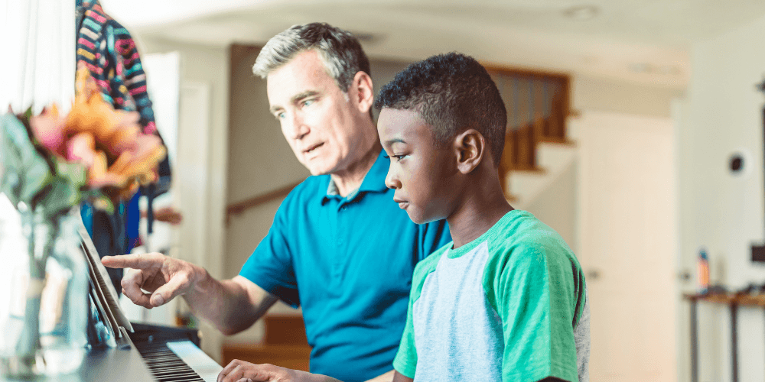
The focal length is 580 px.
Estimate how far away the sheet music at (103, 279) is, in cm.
97.9
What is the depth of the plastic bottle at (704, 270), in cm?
355.3
